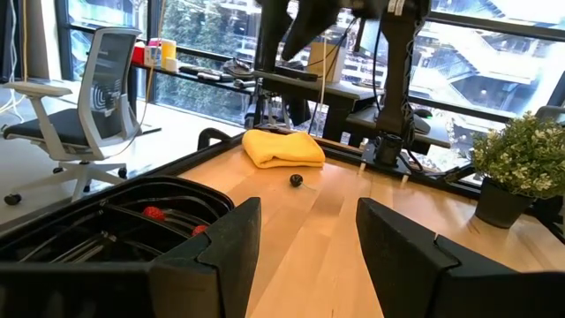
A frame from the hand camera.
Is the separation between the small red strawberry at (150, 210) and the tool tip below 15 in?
Yep.
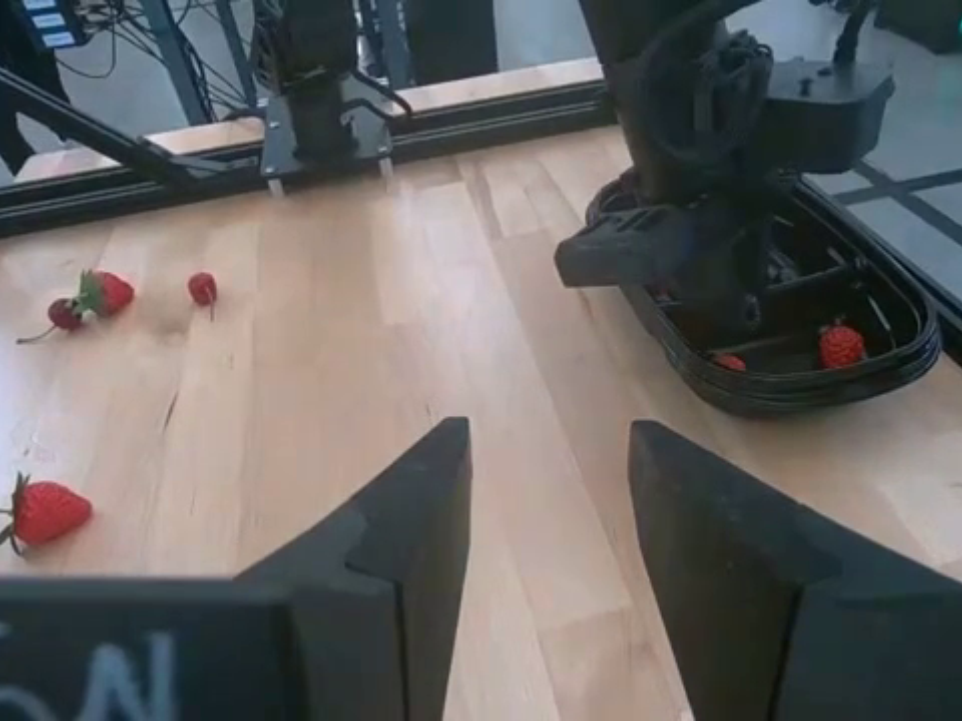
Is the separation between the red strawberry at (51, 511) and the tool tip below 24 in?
Yep.
